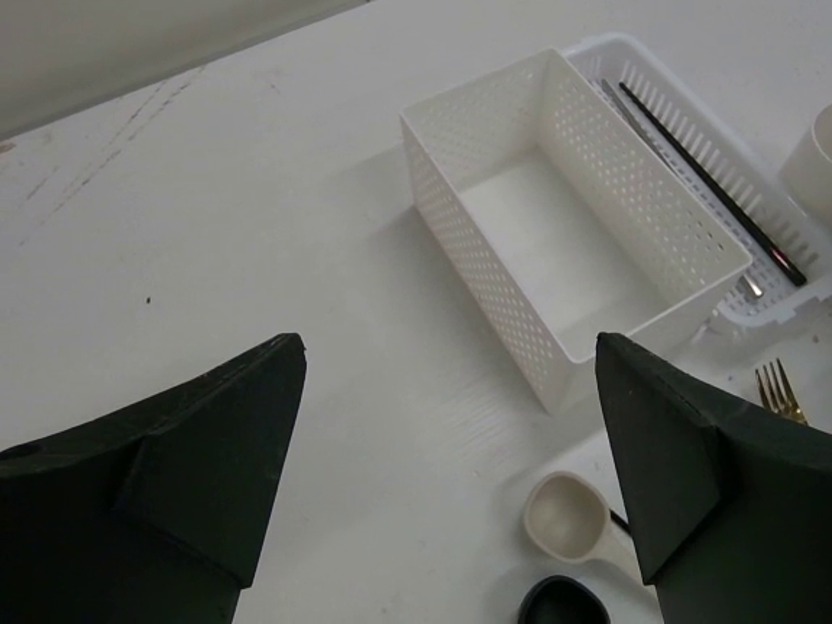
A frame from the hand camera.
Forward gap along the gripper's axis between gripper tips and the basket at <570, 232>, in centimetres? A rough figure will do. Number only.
22
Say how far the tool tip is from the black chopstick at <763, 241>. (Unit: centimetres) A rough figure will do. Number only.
35
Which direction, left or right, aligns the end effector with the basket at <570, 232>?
right
